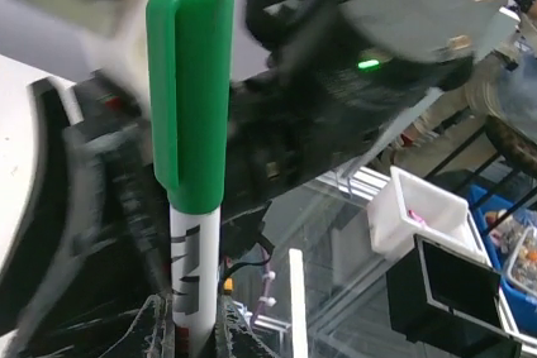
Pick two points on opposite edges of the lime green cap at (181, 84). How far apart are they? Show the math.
Physical span: about 1.3 cm
Edges: (150, 83), (228, 87)
Apparent span = sqrt((228 - 150)^2 + (87 - 83)^2) = 78 px
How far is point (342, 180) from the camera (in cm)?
81.2
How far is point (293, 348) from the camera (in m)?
0.563
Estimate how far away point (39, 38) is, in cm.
68.7
